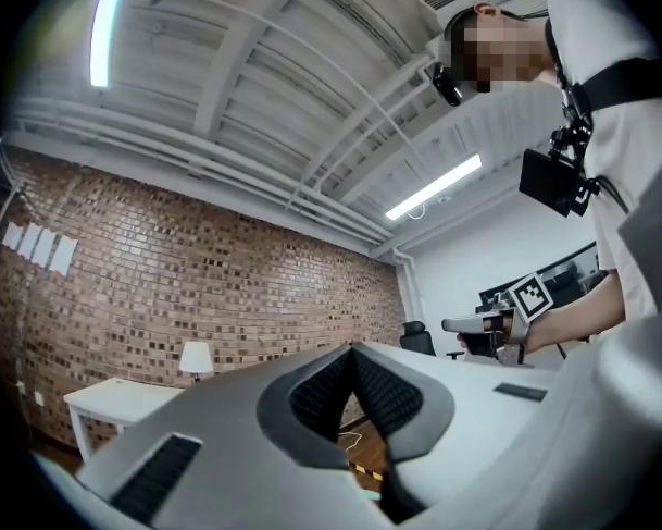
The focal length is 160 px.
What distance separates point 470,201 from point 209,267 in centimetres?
297.3

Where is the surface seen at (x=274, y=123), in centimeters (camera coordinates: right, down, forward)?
(-55.3, -132.1, 121.6)

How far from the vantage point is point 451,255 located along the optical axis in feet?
7.533

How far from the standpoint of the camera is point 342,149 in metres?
1.531

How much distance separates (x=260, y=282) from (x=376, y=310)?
5.555ft

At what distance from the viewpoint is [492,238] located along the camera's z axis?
1803mm

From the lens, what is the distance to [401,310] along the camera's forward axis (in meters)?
2.797

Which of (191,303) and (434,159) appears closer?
(191,303)

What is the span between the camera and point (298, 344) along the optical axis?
146.2 centimetres

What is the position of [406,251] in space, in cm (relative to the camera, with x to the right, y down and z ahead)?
(143.6, -25.0, 294.4)

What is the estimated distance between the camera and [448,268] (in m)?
2.312

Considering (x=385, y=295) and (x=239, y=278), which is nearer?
(x=239, y=278)

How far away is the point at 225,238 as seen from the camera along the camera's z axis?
1.379 metres

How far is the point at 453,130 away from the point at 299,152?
1726 millimetres

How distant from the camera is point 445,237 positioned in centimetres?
241.6

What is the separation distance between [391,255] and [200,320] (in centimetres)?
272.8

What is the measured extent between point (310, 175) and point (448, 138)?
5.347 ft

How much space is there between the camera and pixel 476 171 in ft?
5.358

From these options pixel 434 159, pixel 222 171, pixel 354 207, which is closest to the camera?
pixel 222 171

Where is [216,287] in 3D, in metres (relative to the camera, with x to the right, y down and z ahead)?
(-0.937, 0.188, 1.203)

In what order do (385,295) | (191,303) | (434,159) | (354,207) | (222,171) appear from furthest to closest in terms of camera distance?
(385,295)
(354,207)
(434,159)
(222,171)
(191,303)

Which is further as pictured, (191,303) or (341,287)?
(341,287)

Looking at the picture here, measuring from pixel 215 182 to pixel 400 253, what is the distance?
2668 mm
